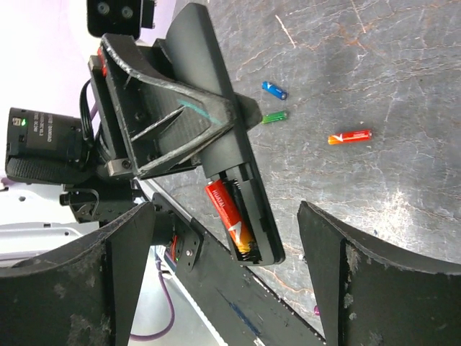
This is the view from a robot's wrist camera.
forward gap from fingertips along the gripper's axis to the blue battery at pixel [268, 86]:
238mm
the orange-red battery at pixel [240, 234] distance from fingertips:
19mm
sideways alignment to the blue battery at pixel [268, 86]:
Right by 56mm
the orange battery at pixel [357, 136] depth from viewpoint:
269mm
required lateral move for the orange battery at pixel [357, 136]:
Right
